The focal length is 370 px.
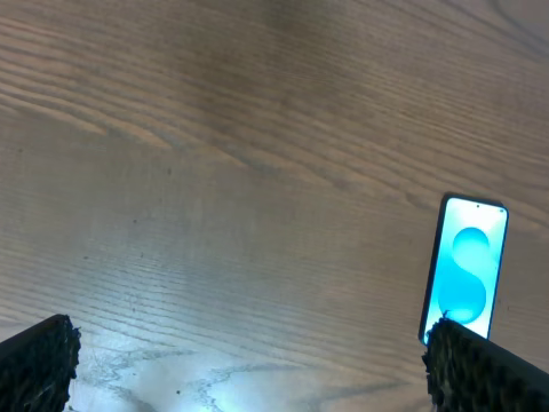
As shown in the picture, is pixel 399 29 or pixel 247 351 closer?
pixel 247 351

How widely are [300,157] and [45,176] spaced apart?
23.9 cm

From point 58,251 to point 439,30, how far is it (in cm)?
44.4

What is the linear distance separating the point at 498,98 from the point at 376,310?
266 mm

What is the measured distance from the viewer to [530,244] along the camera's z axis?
0.422 metres

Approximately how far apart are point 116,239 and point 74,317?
8.0 cm

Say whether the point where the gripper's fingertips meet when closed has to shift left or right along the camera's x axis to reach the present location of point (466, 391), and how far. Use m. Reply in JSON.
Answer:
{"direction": "right", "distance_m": 0.048}

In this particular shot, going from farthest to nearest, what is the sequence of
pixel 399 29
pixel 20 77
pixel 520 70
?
pixel 520 70 > pixel 399 29 > pixel 20 77

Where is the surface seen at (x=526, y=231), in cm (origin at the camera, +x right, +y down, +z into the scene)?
(27.8, 2.8, 42.2)

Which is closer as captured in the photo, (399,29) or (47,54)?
(47,54)

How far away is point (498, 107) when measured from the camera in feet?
1.366

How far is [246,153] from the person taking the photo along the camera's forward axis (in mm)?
361

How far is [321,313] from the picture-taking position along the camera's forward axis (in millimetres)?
375

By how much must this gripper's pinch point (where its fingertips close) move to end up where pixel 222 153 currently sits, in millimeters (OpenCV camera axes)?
(-44, -84, 261)

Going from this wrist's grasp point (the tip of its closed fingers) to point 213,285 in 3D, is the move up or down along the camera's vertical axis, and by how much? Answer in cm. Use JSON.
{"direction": "down", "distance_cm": 4.2}

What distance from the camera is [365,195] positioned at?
0.384 meters

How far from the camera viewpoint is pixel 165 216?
345 millimetres

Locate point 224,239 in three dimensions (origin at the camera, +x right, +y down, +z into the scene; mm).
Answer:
(-48, 32, 356)

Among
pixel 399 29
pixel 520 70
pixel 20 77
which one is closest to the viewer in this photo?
pixel 20 77

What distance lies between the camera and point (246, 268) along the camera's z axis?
360 mm

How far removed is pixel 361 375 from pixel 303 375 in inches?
2.42

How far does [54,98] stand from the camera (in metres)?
0.326

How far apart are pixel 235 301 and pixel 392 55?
0.981 feet

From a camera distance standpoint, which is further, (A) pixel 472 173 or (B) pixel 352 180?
(A) pixel 472 173

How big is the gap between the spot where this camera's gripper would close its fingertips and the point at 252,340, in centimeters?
28.4

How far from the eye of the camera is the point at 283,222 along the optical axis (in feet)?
1.205

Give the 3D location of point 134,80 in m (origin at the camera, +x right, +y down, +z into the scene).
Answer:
(-0.131, -0.117, 0.341)
